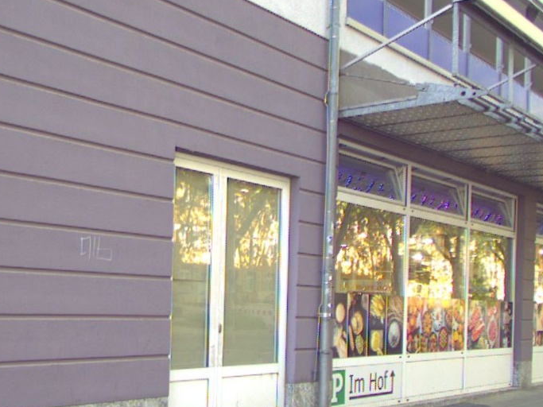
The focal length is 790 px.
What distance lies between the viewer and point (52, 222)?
544 centimetres

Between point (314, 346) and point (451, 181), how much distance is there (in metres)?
4.81

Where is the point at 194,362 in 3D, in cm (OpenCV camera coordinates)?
(-66, 134, 692)

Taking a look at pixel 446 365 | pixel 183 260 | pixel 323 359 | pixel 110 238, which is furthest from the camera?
pixel 446 365

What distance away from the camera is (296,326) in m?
8.16

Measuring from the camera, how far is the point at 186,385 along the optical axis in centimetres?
678

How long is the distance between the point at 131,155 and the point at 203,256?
136 centimetres

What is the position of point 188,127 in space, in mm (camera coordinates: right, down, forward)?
(-706, -615, 6765)

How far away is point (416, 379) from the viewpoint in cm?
1060

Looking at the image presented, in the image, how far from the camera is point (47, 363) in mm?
5295

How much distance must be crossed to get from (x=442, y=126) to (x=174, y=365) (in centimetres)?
461

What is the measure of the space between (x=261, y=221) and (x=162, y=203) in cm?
167

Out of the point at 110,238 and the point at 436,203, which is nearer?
the point at 110,238

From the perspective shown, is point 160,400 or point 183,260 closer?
point 160,400

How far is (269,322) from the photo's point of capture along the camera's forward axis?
7991 mm

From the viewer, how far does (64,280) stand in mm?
5492

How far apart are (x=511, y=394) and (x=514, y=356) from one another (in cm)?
132

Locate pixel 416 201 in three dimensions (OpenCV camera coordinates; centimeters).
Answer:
(212, 1, 1303)

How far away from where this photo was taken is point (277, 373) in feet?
26.2

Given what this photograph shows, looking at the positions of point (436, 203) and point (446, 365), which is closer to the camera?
point (446, 365)

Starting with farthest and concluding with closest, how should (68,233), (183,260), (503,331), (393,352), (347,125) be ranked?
1. (503,331)
2. (393,352)
3. (347,125)
4. (183,260)
5. (68,233)

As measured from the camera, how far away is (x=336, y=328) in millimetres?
8748

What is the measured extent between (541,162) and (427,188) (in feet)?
4.94
